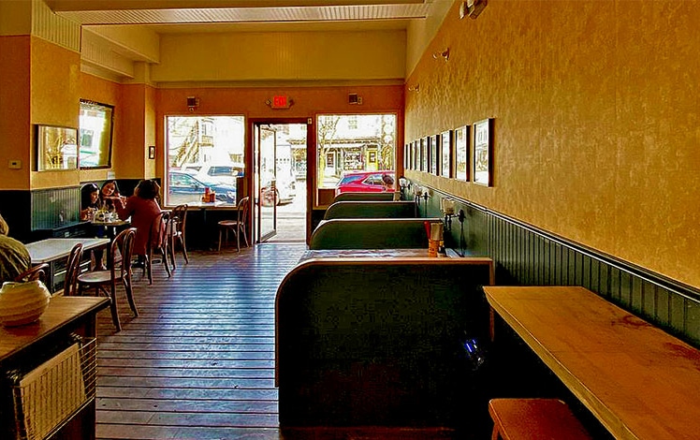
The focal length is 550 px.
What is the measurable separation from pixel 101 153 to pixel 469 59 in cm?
696

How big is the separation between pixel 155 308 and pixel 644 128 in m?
5.07

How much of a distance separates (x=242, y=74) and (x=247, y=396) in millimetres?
7226

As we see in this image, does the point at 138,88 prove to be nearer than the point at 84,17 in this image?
No

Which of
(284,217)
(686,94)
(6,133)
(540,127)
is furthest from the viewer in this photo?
(284,217)

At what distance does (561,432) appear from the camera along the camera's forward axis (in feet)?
5.40

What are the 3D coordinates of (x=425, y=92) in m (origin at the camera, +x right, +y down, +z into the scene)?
(0.90, -1.53, 6.58)

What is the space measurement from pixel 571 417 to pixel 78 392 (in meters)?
1.84

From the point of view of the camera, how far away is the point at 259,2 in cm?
638

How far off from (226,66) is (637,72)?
28.8 ft

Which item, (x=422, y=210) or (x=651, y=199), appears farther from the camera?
(x=422, y=210)

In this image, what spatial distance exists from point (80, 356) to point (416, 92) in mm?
6157

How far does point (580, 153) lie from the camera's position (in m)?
2.13

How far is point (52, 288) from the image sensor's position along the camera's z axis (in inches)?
208

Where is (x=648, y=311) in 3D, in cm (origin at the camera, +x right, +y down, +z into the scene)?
(88, 27, 161)

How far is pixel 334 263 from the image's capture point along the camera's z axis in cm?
294

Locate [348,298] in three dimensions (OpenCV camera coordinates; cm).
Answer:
(-1, 42, 296)

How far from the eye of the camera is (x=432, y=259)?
2.92 metres

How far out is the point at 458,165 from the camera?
4.50 m

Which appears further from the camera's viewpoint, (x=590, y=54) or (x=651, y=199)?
(x=590, y=54)

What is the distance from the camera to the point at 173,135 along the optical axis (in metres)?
10.2

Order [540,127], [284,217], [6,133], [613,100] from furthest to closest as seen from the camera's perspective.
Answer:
[284,217] → [6,133] → [540,127] → [613,100]

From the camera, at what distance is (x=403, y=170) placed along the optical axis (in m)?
9.82
